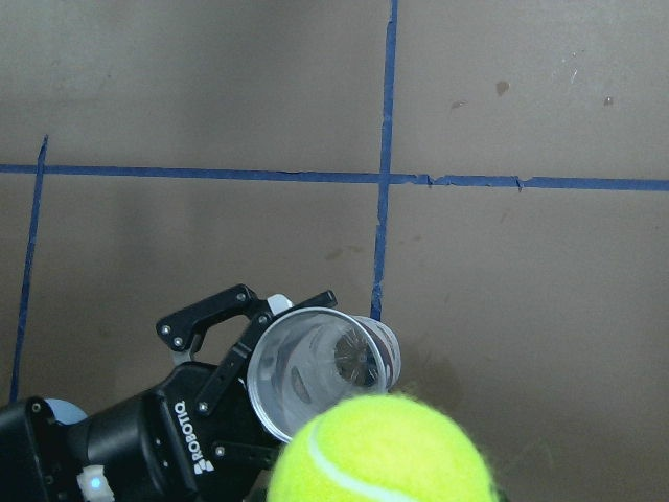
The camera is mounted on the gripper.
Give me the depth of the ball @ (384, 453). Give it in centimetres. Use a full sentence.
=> From where the picture was taken, the ball @ (384, 453) is about 14.4cm away.
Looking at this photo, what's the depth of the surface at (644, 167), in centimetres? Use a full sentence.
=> The depth of the surface at (644, 167) is 43.2cm.
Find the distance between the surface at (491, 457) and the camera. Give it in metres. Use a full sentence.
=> The range from the camera to the surface at (491, 457) is 0.436m.
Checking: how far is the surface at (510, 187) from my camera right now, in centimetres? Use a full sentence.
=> Measured from the camera, the surface at (510, 187) is 45.4cm away.
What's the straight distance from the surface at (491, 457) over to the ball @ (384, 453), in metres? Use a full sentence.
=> The 3D distance between the surface at (491, 457) and the ball @ (384, 453) comes to 0.343m.
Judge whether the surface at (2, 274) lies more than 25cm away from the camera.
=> yes
